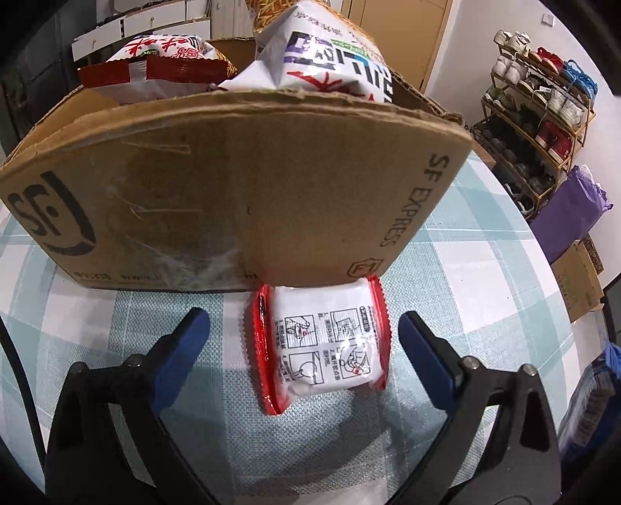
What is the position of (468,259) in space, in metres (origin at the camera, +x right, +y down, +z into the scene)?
(0.159, 0.016, 0.191)

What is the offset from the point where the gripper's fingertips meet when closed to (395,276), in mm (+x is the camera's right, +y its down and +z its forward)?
(69, -10, 38)

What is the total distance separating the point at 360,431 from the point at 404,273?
0.118 meters

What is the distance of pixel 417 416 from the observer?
0.350ft

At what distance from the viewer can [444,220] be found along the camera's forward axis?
8.53 inches

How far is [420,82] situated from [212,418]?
2.804 metres

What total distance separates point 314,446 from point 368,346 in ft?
0.217

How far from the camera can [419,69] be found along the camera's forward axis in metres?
1.720

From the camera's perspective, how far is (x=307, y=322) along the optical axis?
0.113 meters

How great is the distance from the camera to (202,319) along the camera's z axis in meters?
0.104

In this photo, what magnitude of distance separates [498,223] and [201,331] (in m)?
0.338

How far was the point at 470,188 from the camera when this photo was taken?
265 mm

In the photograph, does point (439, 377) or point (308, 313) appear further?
point (308, 313)

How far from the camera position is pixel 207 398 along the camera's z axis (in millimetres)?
103

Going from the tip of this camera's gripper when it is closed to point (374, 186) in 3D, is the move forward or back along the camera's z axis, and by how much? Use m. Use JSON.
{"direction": "back", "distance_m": 0.058}

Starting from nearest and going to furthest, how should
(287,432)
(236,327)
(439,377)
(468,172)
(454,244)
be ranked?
(439,377) → (287,432) → (236,327) → (454,244) → (468,172)

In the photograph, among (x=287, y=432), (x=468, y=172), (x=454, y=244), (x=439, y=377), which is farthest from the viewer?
(x=468, y=172)

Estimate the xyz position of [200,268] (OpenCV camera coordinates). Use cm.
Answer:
(-5.0, 1.2, 10.8)

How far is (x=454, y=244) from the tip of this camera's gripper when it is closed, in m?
0.165

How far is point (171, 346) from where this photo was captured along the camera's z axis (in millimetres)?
76

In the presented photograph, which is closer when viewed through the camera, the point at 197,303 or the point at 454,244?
the point at 197,303

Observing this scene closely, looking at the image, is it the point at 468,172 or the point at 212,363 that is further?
the point at 468,172

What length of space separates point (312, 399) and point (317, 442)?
0.090 ft

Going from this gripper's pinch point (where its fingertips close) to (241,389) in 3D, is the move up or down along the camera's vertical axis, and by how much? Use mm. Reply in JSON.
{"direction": "down", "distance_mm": 45}

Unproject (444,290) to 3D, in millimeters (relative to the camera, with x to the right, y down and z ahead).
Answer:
(114, 38, 167)

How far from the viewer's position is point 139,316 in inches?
4.81

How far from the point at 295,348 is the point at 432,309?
112 millimetres
